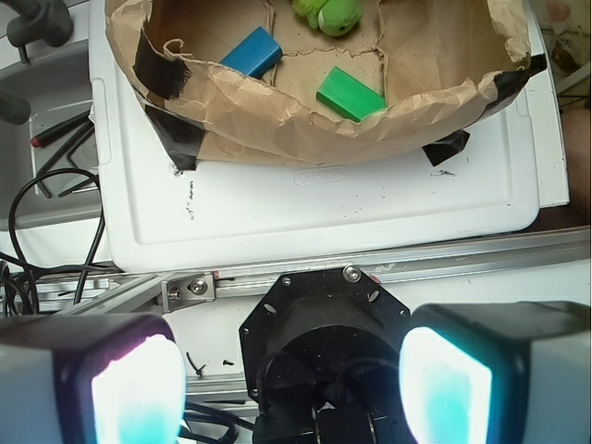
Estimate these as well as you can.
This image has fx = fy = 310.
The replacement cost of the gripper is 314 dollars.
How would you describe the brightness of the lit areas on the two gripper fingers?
Very bright and overexposed.
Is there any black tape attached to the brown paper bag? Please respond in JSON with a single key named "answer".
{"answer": "yes"}
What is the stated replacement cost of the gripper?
314 dollars
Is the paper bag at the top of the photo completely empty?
No, it is not.
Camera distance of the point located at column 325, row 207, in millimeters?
It's 285 millimeters away.
